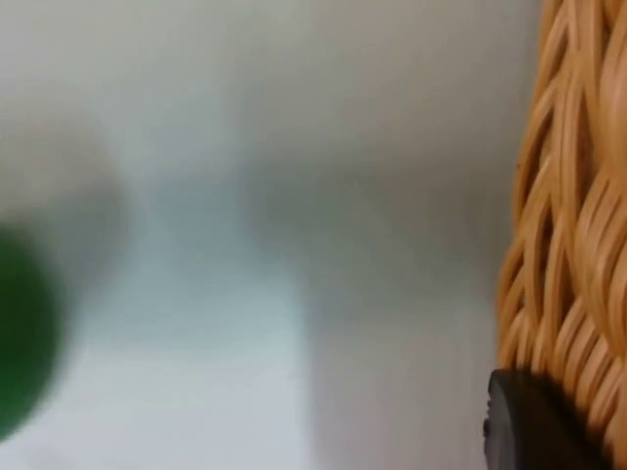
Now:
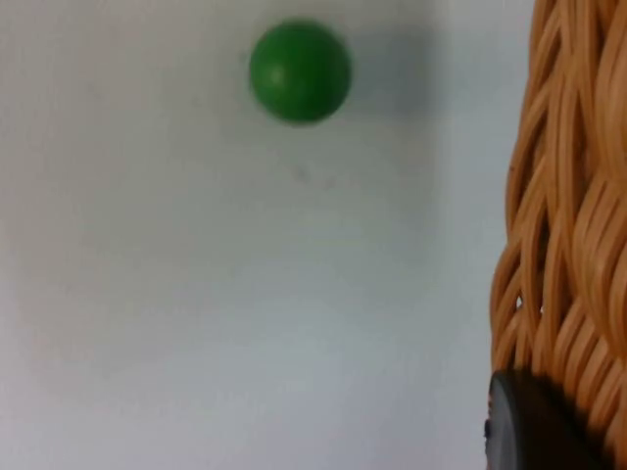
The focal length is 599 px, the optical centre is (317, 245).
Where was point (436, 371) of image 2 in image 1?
out of view
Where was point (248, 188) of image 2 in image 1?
out of view
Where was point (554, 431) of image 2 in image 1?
on the gripper
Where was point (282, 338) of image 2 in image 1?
out of view
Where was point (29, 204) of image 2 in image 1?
out of view
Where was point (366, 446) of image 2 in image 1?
out of view
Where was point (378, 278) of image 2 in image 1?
out of view
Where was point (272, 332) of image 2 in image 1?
out of view
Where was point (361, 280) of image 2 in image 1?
out of view
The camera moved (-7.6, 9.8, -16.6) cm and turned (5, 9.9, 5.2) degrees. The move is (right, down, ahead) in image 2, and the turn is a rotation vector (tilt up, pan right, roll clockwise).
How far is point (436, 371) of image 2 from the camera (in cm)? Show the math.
Same point in image 1: out of view, so can't triangulate
Estimated depth: about 35.6 cm
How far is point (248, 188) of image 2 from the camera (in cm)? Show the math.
Same point in image 1: out of view, so can't triangulate
Estimated depth: about 28.6 cm
